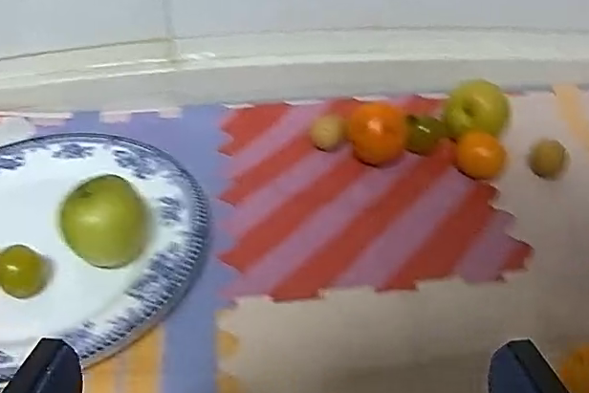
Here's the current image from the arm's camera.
Question: After the wrist spins the camera 360 degrees about its viewing axis, where does the green apple appear, left or right?
Answer: left

Question: Which direction, left or right, would a camera pan that heads away from the green apple?
Answer: right

